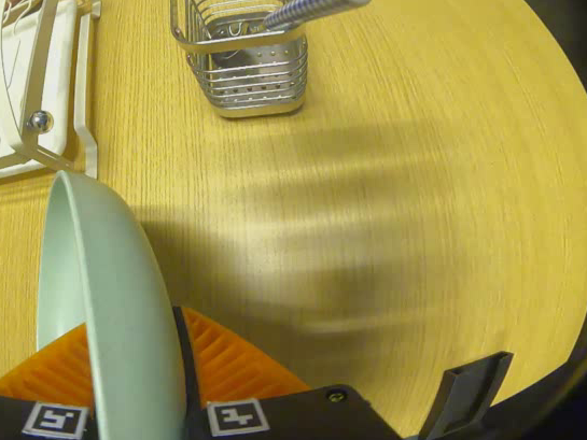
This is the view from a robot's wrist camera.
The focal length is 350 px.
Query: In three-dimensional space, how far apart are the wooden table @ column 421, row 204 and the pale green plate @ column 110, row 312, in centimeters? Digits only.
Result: 21.1
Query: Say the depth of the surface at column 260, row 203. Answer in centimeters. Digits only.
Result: 24.1
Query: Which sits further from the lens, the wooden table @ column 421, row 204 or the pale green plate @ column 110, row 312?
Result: wooden table
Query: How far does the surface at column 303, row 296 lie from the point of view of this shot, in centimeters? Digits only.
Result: 22.8
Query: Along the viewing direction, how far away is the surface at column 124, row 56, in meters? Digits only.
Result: 0.268
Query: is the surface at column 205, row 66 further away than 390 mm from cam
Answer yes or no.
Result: no
